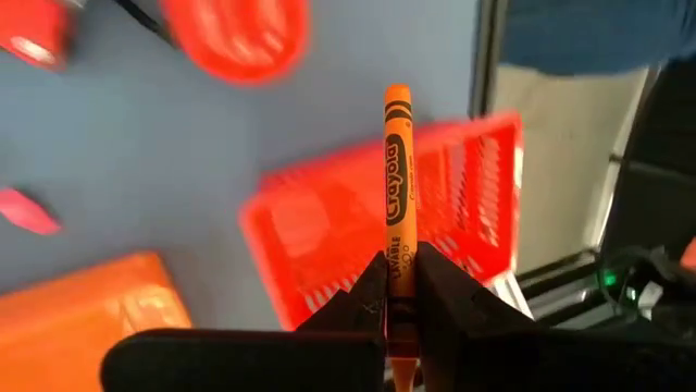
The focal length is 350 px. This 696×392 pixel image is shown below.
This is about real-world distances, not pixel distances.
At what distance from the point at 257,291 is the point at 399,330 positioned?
0.555 feet

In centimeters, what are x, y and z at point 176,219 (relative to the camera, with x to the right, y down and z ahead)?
(-9.7, 1.1, 19.4)

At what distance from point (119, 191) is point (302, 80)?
111 millimetres

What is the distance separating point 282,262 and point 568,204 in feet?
5.556

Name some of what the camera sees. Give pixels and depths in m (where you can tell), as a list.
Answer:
- orange crayon [397,173]: 0.100 m
- red basket [380,235]

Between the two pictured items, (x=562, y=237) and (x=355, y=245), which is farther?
(x=562, y=237)

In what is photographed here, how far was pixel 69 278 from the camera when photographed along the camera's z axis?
0.180 metres

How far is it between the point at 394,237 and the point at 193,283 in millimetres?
165

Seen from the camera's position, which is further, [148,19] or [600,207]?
[600,207]

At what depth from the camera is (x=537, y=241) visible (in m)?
1.595

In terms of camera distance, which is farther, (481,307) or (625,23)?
(625,23)

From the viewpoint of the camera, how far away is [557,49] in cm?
45.2

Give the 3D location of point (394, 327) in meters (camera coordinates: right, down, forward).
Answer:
(0.010, 0.031, 0.085)

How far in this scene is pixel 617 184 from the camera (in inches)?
63.06

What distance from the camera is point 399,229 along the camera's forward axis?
95mm

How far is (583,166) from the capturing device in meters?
1.507

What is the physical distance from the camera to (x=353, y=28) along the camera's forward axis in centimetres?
19.3

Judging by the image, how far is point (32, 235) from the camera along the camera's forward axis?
0.556 feet
